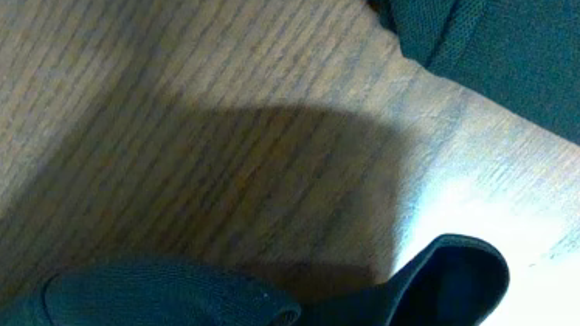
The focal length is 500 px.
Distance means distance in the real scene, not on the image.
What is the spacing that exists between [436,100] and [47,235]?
14.3cm

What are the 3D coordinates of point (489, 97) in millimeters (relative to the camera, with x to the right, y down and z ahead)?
(58, -19, 152)

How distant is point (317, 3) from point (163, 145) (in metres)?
0.07

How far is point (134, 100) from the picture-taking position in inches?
6.58

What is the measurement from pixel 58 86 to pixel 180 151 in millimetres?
46

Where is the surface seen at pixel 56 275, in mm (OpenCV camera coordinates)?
(-87, 42, 178)

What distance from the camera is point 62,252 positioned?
17.7cm

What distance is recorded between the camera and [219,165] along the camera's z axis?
0.562 ft

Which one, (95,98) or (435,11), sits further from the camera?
(95,98)

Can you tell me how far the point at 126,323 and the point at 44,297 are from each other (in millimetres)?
37

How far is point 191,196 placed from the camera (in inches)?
6.82

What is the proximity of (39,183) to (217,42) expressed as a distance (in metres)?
0.08

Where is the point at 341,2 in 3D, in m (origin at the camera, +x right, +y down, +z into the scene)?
(0.016, -0.050, 0.162)

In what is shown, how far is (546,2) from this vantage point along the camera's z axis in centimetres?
13.4

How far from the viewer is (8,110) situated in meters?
0.17

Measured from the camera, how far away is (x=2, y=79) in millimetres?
165

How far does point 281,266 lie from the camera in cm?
17.8

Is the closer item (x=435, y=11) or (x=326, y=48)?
(x=435, y=11)

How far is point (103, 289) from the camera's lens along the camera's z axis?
161mm

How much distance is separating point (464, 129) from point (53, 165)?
0.460 feet
